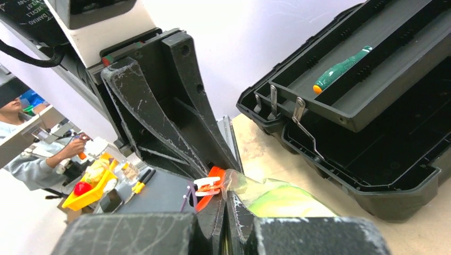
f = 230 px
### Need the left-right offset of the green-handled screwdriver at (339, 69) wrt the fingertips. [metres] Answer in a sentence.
Laterally, the green-handled screwdriver at (339, 69) lies away from the gripper tips by 0.134 m right.

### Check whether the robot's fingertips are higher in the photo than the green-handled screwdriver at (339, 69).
No.

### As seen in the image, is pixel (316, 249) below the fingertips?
Yes.

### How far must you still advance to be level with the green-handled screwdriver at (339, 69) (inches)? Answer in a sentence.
To be level with the green-handled screwdriver at (339, 69), the gripper must still advance 6.4 in.

